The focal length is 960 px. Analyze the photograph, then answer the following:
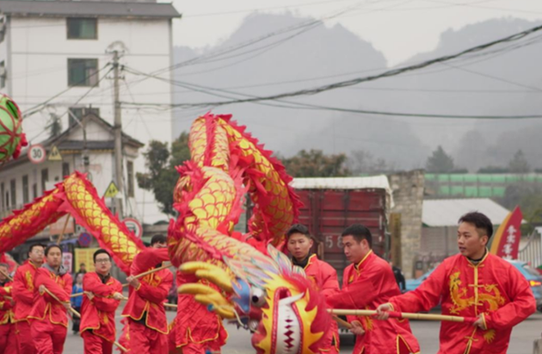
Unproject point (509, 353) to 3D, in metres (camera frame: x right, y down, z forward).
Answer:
(3.90, 2.88, 15.72)

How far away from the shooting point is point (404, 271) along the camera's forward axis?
38.3 m

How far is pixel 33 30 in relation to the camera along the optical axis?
5450 centimetres

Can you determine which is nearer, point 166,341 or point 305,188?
point 166,341

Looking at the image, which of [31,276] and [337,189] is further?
[337,189]

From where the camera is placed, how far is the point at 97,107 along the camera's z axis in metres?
55.1

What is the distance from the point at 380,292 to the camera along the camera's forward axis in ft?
24.4

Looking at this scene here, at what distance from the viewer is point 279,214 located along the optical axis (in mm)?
8624

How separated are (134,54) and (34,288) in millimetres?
44841

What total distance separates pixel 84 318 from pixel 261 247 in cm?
609

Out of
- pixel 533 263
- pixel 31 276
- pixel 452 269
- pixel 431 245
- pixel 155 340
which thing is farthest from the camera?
pixel 431 245

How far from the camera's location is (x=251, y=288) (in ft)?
16.5

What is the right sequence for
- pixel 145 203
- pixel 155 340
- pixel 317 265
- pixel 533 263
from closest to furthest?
pixel 317 265 → pixel 155 340 → pixel 533 263 → pixel 145 203

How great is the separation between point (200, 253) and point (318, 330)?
44.0 inches

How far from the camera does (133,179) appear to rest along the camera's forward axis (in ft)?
165

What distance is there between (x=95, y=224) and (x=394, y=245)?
16811 millimetres

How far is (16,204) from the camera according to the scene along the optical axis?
50.6 meters

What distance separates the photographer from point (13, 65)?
179 feet

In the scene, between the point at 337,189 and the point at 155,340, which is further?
the point at 337,189

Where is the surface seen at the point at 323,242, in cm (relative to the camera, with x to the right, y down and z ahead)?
(103, 127, 1871)

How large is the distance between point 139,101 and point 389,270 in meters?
51.0

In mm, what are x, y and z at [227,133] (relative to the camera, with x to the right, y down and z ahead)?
(-369, -372, 8166)

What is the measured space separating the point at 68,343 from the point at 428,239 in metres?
27.3
